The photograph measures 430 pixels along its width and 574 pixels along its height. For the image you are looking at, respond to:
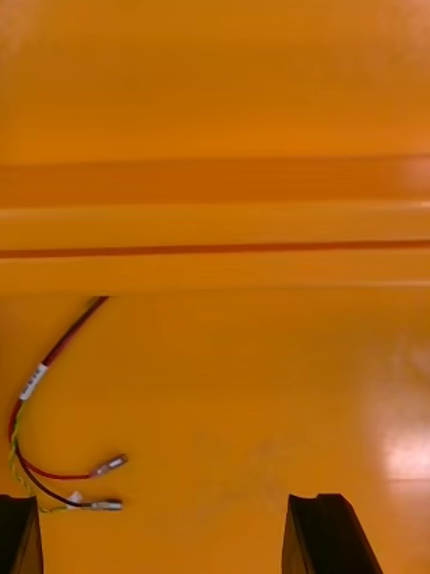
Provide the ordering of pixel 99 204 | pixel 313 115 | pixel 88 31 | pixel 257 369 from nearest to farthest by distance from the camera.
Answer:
pixel 99 204
pixel 88 31
pixel 313 115
pixel 257 369

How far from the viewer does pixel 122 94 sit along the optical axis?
9.19 inches

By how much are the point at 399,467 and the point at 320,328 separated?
98mm

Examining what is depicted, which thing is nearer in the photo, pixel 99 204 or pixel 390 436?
pixel 99 204

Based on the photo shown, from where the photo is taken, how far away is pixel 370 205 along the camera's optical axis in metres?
0.195

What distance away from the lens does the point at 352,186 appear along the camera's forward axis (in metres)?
0.212

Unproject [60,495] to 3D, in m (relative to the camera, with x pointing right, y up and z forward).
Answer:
(-0.085, -0.114, 0.305)

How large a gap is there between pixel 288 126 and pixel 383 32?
0.181 ft

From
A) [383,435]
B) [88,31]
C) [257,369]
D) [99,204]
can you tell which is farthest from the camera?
[383,435]

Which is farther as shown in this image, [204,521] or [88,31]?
[204,521]

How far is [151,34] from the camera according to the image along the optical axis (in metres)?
0.226

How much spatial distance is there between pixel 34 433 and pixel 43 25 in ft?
0.666

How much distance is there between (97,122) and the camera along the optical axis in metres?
0.237

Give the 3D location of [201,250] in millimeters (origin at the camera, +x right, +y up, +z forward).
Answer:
(-5, 13, 195)

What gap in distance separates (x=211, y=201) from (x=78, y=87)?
8.9cm

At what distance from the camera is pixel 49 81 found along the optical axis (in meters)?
0.229

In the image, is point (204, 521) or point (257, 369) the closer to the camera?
point (257, 369)

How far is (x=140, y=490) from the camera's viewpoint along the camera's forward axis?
31.0cm

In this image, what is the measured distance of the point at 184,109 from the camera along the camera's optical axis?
0.238 meters

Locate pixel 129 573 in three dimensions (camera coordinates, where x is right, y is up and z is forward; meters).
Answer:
(-0.051, -0.167, 0.331)

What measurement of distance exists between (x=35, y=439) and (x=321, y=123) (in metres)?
0.215

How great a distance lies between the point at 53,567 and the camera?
12.82 inches

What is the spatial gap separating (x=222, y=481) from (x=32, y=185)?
0.630 feet
